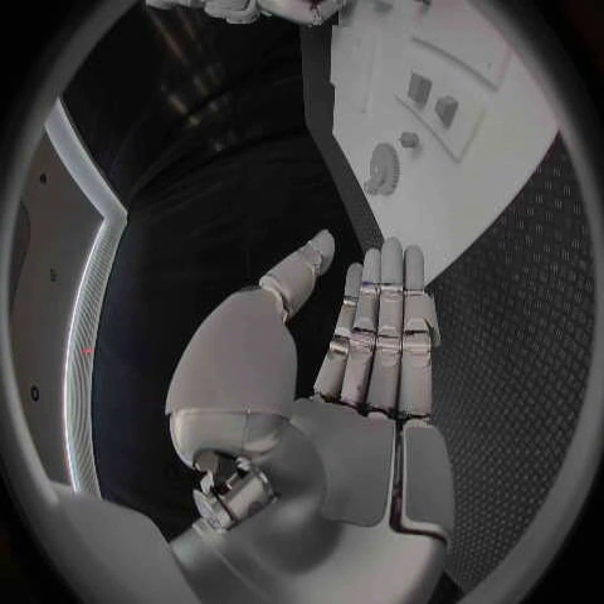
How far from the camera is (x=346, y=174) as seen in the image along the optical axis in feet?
1.258

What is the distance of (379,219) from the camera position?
283 millimetres

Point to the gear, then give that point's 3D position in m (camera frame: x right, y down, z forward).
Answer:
(381,167), at (0.110, -0.154, 0.204)

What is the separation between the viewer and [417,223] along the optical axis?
182 mm

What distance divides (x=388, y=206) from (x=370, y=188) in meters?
0.040

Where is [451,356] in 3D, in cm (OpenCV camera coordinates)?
(17.9, 5.4, 16.1)

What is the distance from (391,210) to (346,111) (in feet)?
0.700

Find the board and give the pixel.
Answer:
(516, 165)

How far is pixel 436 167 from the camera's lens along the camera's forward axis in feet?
0.407

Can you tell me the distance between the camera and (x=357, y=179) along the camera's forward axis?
1.069 feet

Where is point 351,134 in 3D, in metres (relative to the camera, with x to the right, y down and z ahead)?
(0.096, -0.279, 0.284)

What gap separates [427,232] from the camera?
0.168 metres

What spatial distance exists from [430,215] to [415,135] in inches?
2.88

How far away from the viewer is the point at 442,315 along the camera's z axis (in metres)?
0.174

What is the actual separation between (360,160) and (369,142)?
54 mm

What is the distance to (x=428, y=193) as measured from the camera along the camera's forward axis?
0.484 ft

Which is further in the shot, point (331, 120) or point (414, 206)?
point (331, 120)
